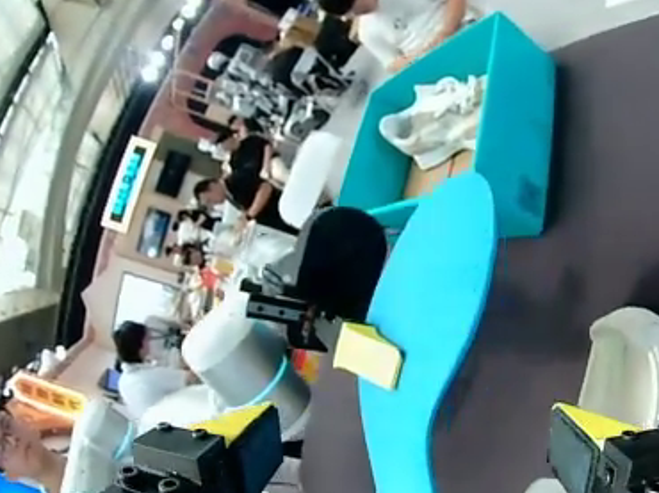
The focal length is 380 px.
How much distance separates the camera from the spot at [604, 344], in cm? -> 22.6
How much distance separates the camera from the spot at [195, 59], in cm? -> 591.9
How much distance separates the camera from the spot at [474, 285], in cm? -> 15.8
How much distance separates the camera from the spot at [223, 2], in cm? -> 545.2
